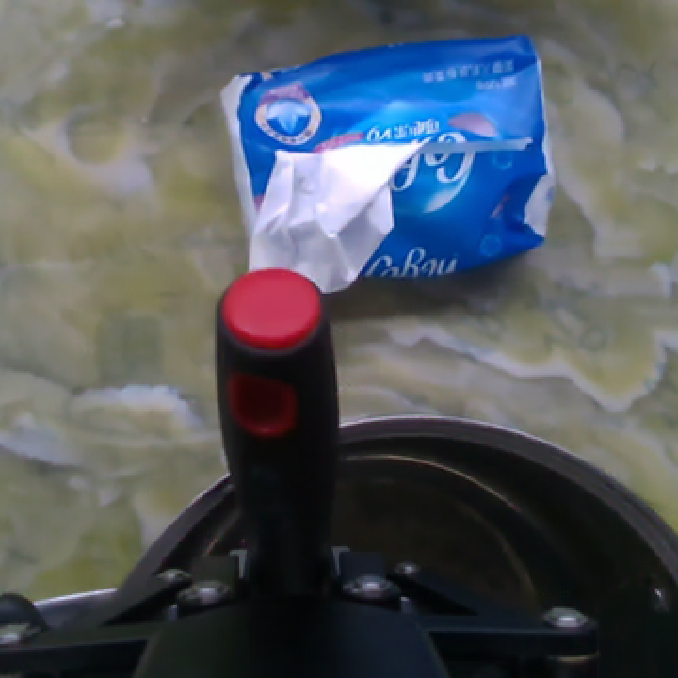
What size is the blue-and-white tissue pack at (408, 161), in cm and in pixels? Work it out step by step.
Physical size ≈ 14.3 cm
Edges: (238, 186), (549, 141)
Size in pixels = √((549 - 238)² + (186 - 141)²) = 314 px
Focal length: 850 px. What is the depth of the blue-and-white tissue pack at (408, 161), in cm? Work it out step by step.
Distance from the camera = focal length · physical size / size in pixels = 850 · 14.3 / 314 = 38.7 cm
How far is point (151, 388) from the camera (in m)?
0.416
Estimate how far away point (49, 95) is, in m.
0.416
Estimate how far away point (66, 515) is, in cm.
41.2
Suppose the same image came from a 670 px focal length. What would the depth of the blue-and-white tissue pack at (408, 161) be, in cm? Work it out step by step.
Distance from the camera = focal length · physical size / size in pixels = 670 · 14.3 / 314 = 30.5 cm
